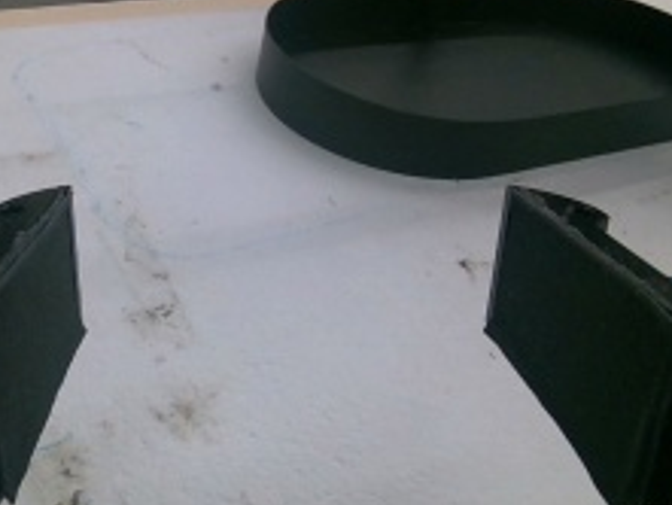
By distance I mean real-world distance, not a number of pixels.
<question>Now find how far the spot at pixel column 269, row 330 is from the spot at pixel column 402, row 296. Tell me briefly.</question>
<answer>Just about 2.1 inches.</answer>
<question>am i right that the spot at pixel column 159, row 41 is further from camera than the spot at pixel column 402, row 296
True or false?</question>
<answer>true</answer>
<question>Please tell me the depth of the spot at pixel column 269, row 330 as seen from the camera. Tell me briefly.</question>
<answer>8.4 inches from the camera.</answer>
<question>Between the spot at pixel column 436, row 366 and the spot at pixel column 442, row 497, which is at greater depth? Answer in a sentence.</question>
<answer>The spot at pixel column 436, row 366 is further away.</answer>
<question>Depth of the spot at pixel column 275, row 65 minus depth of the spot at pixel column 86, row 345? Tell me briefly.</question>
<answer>4.5 inches.</answer>
